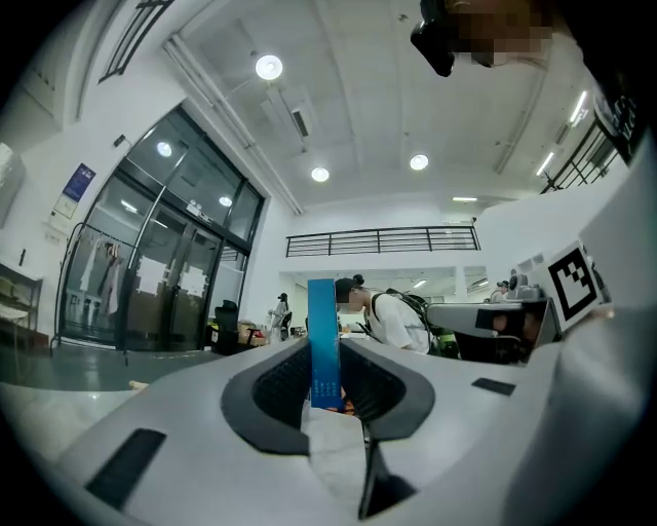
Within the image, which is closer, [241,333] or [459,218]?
[241,333]

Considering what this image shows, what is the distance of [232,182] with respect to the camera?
3.352 meters

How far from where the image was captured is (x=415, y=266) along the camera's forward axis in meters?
3.756

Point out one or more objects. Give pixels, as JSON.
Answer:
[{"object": "box", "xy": [320, 309]}]

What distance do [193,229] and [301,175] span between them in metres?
3.948

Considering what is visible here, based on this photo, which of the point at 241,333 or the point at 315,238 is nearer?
the point at 241,333

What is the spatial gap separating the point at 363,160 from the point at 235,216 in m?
4.215

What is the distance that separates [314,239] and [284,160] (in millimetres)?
2822

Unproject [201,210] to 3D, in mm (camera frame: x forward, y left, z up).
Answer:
(2628, 2570, 1111)

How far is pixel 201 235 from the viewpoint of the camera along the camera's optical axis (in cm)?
261.4

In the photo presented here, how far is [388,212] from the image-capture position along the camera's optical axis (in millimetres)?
4625

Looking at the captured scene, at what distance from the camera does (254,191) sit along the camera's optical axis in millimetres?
4134

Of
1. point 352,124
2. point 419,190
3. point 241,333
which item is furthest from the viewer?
point 419,190

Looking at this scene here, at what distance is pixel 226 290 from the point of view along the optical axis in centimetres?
325.6

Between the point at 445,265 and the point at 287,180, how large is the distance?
570.4cm

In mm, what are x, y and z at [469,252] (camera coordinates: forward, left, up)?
(3381, -4004, 311)

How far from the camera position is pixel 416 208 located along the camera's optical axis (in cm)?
441.8

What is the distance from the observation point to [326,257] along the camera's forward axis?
4555 millimetres
